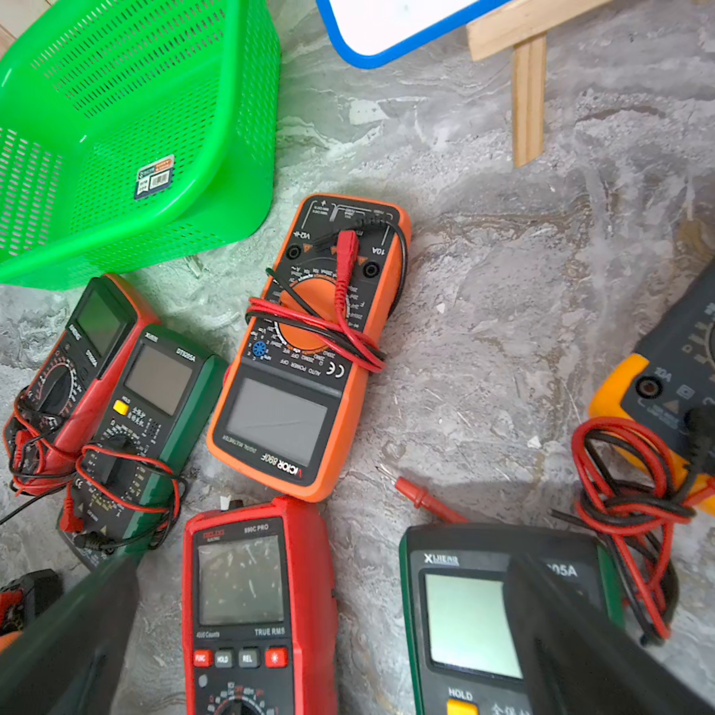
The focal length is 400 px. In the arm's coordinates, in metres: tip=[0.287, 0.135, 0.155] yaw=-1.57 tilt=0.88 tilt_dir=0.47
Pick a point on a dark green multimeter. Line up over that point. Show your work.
Dark green multimeter: pixel (455, 612)
Going straight down, the gripper lands at: (441, 531)
Gap right in the picture ≈ 0.003 m
Gap up in the picture ≈ -0.032 m
Picture right, in the arm's axes = (cos(yaw), sin(yaw)) = (cos(-1.57), sin(-1.57)) = (0.001, -1.000)
Picture up, in the arm's axes = (-sin(yaw), cos(yaw)) = (1.000, 0.001)
Move = gap right · picture right + gap up · picture up = 0.003 · (0.001, -1.000) + (-0.032) · (1.000, 0.001) = (-0.032, -0.003) m
Goal = tip + move = (0.287, 0.135) + (-0.032, -0.003) = (0.255, 0.132) m
Length of the move = √((-0.032)² + (-0.003)²) = 0.032 m
Lined up already (within 0.02 m)? 0.032 ≥ 0.02, so no
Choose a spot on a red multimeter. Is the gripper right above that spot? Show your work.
Red multimeter: pixel (258, 594)
Going straight down, the gripper lands at: (441, 531)
Gap right in the picture ≈ -0.092 m
Gap up in the picture ≈ -0.032 m
Picture right, in the arm's axes = (cos(yaw), sin(yaw)) = (cos(-1.57), sin(-1.57)) = (0.001, -1.000)
Picture up, in the arm's axes = (-sin(yaw), cos(yaw)) = (1.000, 0.001)
Move = gap right · picture right + gap up · picture up = -0.092 · (0.001, -1.000) + (-0.032) · (1.000, 0.001) = (-0.032, 0.092) m
Goal = tip + move = (0.287, 0.135) + (-0.032, 0.092) = (0.255, 0.227) m
Length of the move = √((-0.032)² + 0.092²) = 0.097 m
Lined up (within 0.02 m)? 0.097 ≥ 0.02, so no
